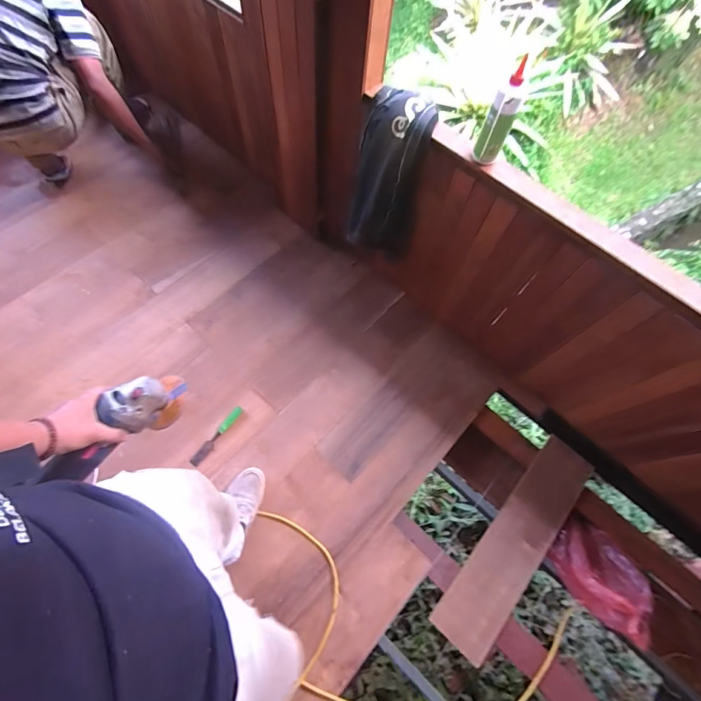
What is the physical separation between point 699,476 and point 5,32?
2.628 metres

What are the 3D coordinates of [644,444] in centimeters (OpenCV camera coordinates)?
(92.7, 29.5, 120.1)

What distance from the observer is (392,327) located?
1.491 meters

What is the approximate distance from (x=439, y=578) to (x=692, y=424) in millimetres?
829

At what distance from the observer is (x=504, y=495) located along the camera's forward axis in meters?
1.285

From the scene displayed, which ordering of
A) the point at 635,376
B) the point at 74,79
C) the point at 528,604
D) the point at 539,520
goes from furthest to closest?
the point at 528,604 > the point at 74,79 > the point at 539,520 > the point at 635,376

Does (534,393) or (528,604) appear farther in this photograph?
(528,604)

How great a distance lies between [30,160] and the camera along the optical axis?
164.3cm

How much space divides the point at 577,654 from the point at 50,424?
2.411 meters

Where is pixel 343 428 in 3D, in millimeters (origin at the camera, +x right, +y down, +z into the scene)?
(-24, 271, 1327)

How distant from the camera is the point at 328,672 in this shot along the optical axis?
103.5 centimetres

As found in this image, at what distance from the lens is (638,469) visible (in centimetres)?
128.8

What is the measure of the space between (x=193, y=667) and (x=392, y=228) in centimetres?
119.8

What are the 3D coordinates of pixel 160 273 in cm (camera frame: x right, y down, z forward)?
(-76.7, -31.2, 153.9)

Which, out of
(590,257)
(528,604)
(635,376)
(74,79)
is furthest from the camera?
(528,604)

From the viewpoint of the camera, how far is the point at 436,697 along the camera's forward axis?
1.036 metres

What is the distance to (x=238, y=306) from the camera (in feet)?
4.851

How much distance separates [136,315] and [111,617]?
1.410 meters

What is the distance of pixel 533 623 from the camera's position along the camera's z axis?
1.870 metres

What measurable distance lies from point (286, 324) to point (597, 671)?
219.3 cm

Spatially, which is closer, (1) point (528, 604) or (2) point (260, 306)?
(2) point (260, 306)

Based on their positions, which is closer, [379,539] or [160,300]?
[379,539]

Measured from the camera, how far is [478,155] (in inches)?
38.96
